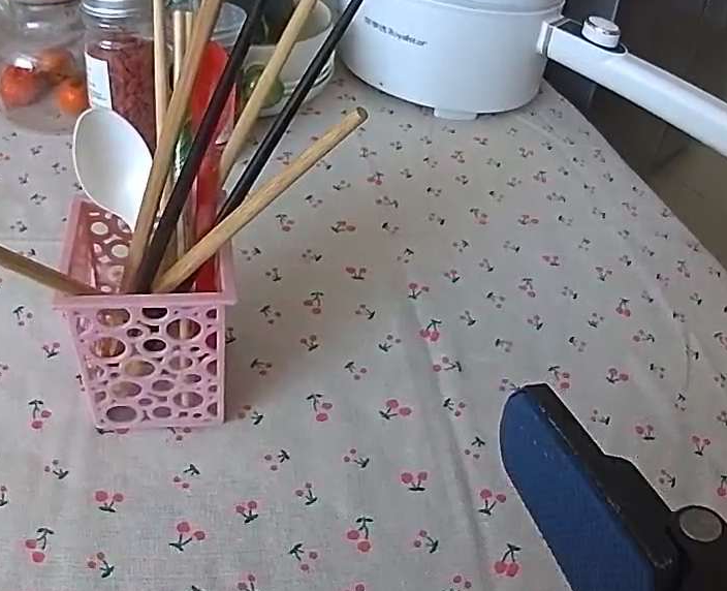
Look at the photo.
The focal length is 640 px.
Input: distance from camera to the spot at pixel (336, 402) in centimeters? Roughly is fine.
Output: 35 cm
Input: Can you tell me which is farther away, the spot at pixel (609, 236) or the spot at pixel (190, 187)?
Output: the spot at pixel (609, 236)
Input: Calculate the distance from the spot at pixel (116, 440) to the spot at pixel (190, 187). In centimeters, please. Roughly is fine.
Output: 14 cm
